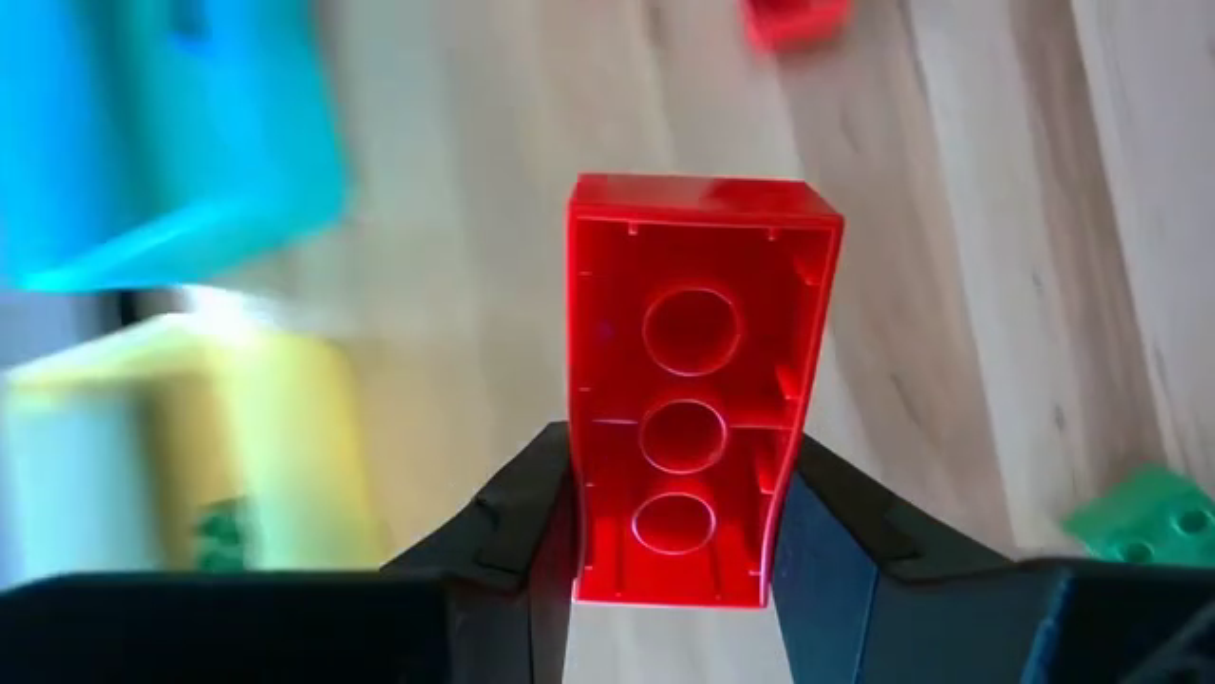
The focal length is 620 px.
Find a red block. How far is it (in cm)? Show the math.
Position in the image: (703, 253)
Edges: (570, 387), (807, 395)
Size in the image = sqrt((807 - 570)^2 + (395 - 387)^2) = 237 px
Actual size: about 3.0 cm
Depth = focal length * actual size / size in the image = 620 * 3.0 / 237 = 7.8 cm
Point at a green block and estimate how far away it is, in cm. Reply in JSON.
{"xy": [1149, 523], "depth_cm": 16.7}
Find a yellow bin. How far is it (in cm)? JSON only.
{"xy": [204, 396], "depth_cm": 29.6}
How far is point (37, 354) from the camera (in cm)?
33.0
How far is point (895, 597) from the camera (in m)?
0.060
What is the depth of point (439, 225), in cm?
26.0
